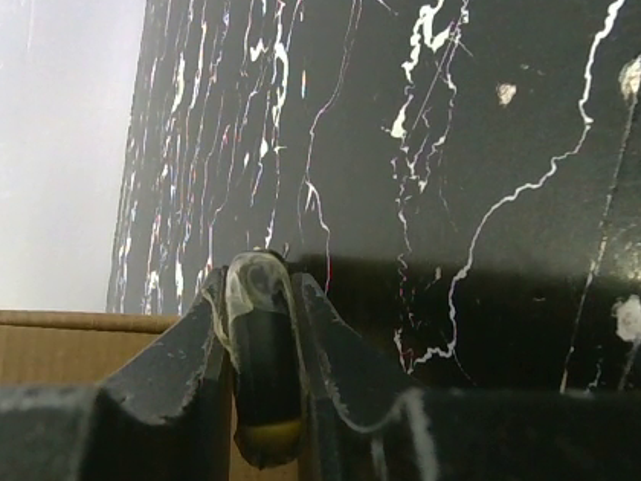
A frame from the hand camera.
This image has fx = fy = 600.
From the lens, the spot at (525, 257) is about 0.110 m away.
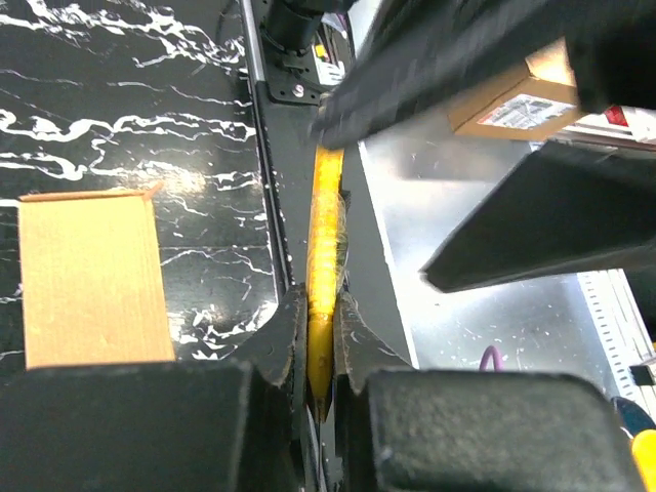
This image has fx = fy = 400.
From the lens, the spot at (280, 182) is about 0.446 m away.
